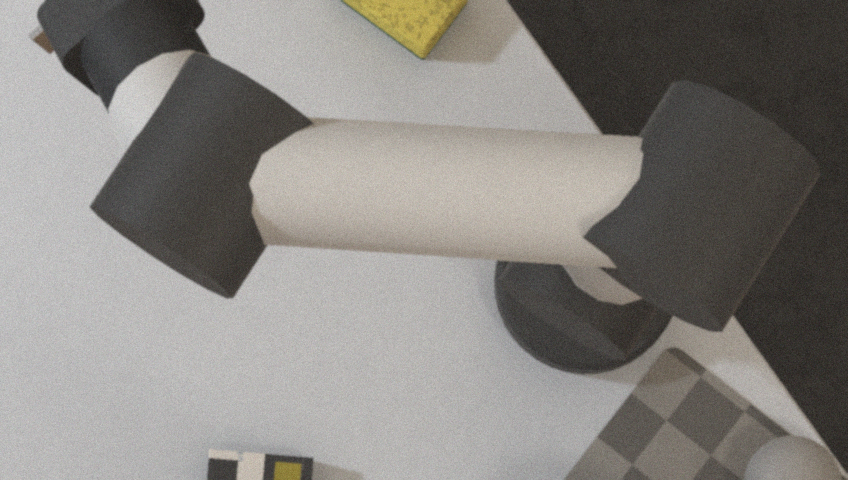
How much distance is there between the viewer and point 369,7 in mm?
2208

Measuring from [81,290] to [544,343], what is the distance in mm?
332

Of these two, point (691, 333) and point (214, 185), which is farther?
point (691, 333)

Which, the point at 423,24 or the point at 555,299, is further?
the point at 423,24

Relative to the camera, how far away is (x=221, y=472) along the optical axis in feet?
7.098

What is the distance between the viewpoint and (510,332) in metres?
2.202

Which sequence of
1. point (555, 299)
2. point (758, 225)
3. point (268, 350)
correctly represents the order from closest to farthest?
1. point (758, 225)
2. point (555, 299)
3. point (268, 350)

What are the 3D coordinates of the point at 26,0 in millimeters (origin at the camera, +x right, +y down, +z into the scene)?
(-287, -173, 2237)

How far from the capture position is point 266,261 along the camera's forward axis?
2215mm

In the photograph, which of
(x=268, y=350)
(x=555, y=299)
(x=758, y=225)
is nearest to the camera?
(x=758, y=225)

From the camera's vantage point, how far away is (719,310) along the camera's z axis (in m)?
1.741

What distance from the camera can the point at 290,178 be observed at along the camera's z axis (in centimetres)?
177.1

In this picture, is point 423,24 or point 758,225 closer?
point 758,225

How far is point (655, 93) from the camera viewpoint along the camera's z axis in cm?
287.8

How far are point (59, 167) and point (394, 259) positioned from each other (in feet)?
0.816

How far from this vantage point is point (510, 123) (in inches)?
88.03

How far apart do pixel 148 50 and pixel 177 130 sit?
0.082 metres

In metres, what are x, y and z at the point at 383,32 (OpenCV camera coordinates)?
(-0.029, -0.150, 2.242)

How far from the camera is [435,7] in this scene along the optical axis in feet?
7.248

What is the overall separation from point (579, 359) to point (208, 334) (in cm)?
26.4

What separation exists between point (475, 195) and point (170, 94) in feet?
0.625

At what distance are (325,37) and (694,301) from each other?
1.912 ft

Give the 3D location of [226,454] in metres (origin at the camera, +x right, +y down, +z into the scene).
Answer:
(-0.138, 0.150, 2.165)
